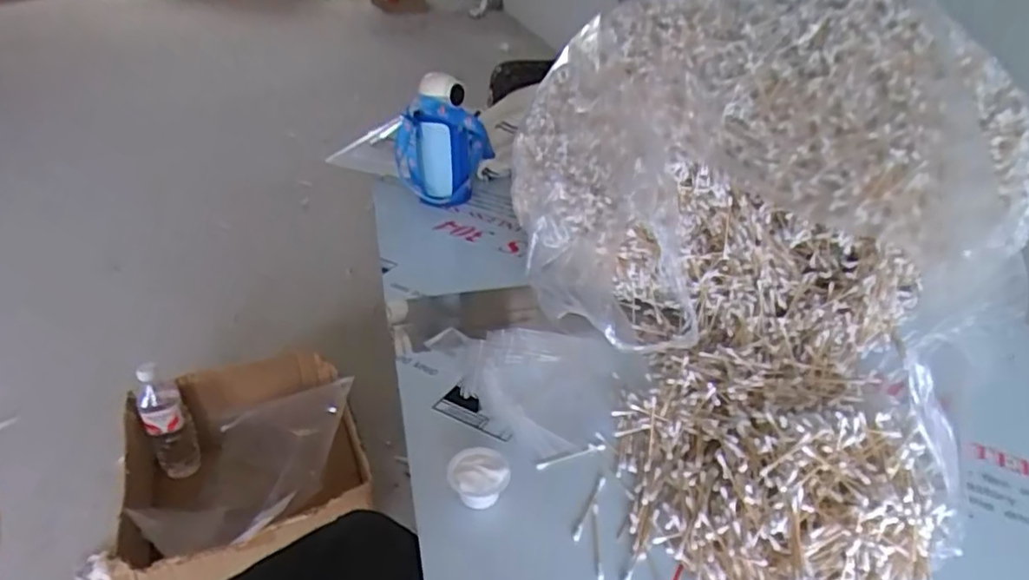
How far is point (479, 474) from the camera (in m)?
0.56
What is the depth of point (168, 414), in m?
1.10
